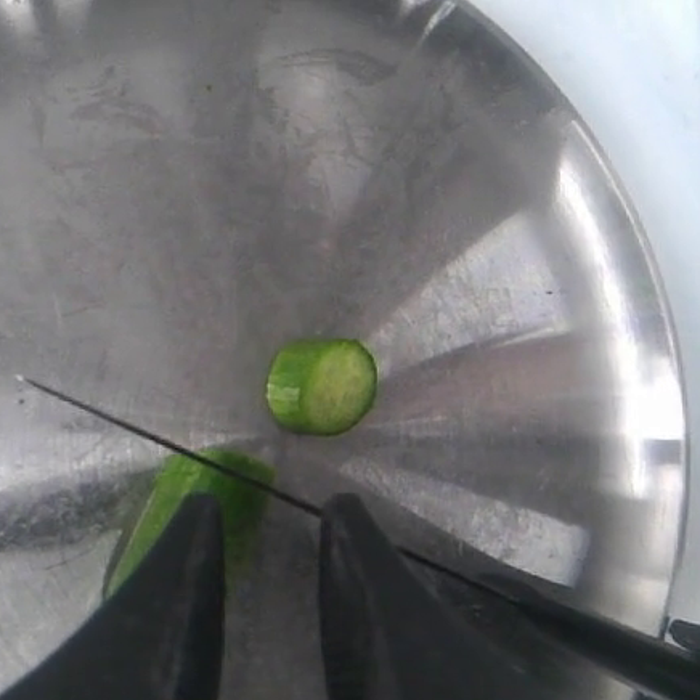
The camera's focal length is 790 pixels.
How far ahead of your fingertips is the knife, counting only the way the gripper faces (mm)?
roughly 52 mm
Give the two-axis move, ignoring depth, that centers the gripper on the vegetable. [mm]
12 mm to the right and 1 mm up
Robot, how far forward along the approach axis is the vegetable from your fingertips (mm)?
roughly 61 mm
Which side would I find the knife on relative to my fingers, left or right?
left
